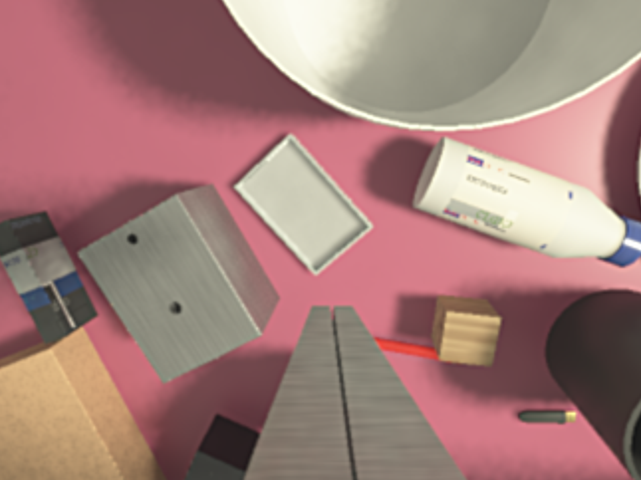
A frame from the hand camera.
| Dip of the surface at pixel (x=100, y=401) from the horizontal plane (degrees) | 90° |
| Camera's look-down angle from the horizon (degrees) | 76° |
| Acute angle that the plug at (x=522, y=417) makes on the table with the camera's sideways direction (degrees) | 3° |
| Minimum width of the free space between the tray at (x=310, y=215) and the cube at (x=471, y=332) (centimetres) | 7.1 centimeters |
